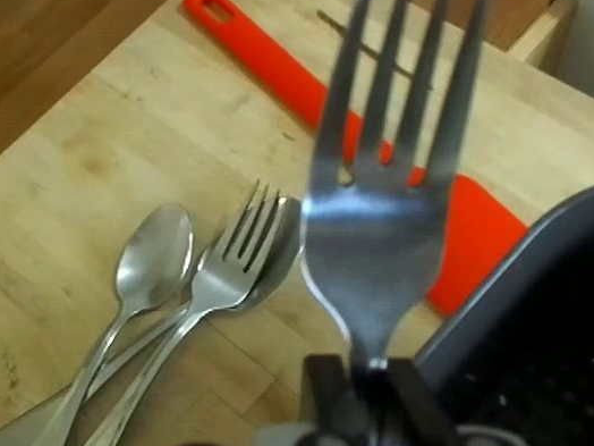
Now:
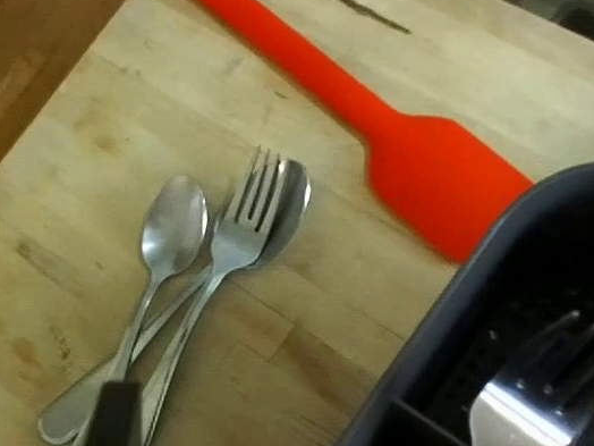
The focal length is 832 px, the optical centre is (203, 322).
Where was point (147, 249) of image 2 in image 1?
[123, 276]
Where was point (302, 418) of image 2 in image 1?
out of view
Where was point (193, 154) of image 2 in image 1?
[187, 187]
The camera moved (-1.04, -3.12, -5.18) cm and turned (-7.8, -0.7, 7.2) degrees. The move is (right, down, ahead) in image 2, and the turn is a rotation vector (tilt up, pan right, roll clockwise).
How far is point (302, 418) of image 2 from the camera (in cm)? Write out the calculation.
Match in image 1: out of view, so can't triangulate
Depth: about 41.3 cm
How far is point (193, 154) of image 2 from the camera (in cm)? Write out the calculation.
Match in image 1: (187, 187)
Lens distortion: small
Corrected for the turn = (187, 187) rotated by (7.8, 0.7, -7.2) degrees = (172, 70)
Disparity in y = 70 - 154 = -84 px
Pixels from centre = 70 - 322 = -252 px
Depth = (focal length * move down - pixels from centre * move ahead) / disparity = (832 * (-3.12) - (-252) * (-5.18)) / (-84) = (-2595.84 - 1305.36) / (-84) = -3901.2 / (-84) = 46.4 cm
